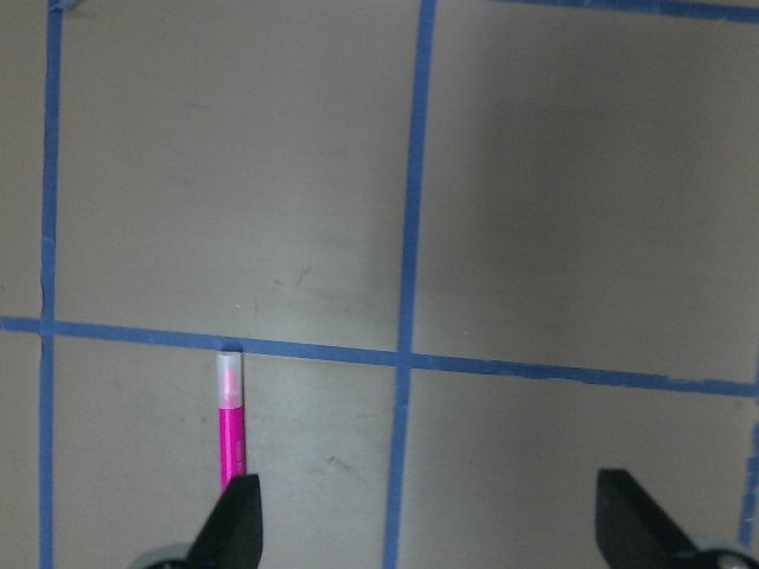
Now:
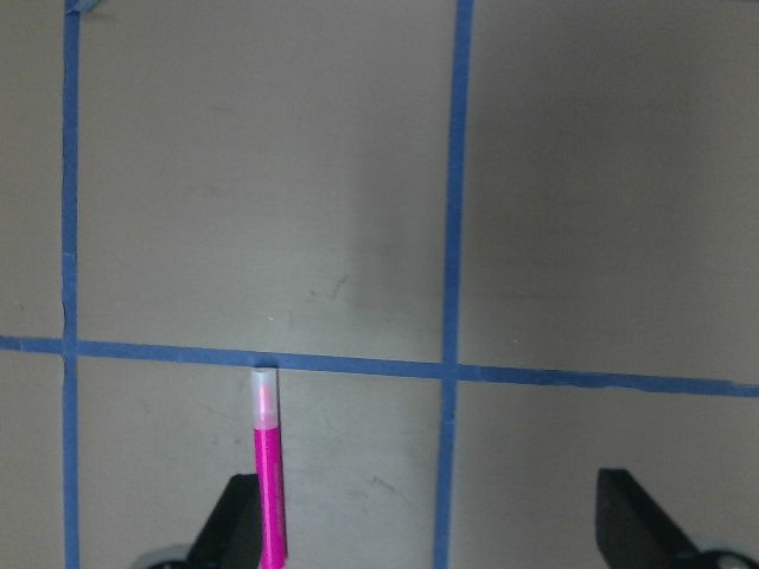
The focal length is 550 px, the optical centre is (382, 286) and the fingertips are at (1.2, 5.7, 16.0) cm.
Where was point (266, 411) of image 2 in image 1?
[230, 392]
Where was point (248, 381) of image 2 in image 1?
[214, 363]
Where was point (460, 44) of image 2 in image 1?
[422, 52]
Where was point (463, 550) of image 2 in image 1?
[413, 525]
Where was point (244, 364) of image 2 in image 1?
[212, 348]
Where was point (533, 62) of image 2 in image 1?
[491, 71]
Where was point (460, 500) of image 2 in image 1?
[412, 479]
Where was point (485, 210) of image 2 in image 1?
[443, 209]
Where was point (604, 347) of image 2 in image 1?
[549, 342]
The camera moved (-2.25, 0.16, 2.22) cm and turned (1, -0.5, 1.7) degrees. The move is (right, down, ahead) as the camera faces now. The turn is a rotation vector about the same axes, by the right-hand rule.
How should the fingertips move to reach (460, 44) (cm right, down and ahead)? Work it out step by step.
Same point in image 1: (422, 52)
Lens distortion: small
Corrected for the turn = (422, 52) rotated by (-1, 0.5, -1.7) degrees = (420, 62)
Shift in x = 420 - 460 = -40 px
Pixels from centre = 420 - 382 = 38 px
Depth = (focal length · move right - pixels from centre · move ahead) / shift = (550 · (-2.25) - 38 · 2.22) / (-40) = (-1237.5 - 84.36) / (-40) = -1321.86 / (-40) = 33.0 cm
Right of the camera = (x - centre x) · depth / focal length = (460 - 382) · 33.0 / 550 = 4.7 cm
Down from the camera = (y - centre y) · depth / focal length = (44 - 286) · 33.0 / 550 = -14.5 cm
Offset = (right, down, depth) - fingertips = (4.7, -14.5, 33.0) - (1.2, 5.7, 16.0) = (3.5, -20.2, 17.0) cm
If I closed now, would that point be between the fingertips? no
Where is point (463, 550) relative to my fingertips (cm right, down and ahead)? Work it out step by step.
Same point in image 1: (413, 525)
Lens distortion: small
Corrected for the turn = (413, 525) rotated by (-1, 0.5, -1.7) degrees = (425, 536)
Shift in x = 425 - 463 = -38 px
Pixels from centre = 425 - 382 = 43 px
Depth = (focal length · move right - pixels from centre · move ahead) / shift = (550 · (-2.25) - 43 · 2.22) / (-38) = (-1237.5 - 95.46) / (-38) = -1332.96 / (-38) = 35.1 cm
Right of the camera = (x - centre x) · depth / focal length = (463 - 382) · 35.1 / 550 = 5.2 cm
Down from the camera = (y - centre y) · depth / focal length = (550 - 286) · 35.1 / 550 = 16.8 cm
Offset = (right, down, depth) - fingertips = (5.2, 16.8, 35.1) - (1.2, 5.7, 16.0) = (4.0, 11.1, 19.1) cm
If I closed now, would that point be between the fingertips? no
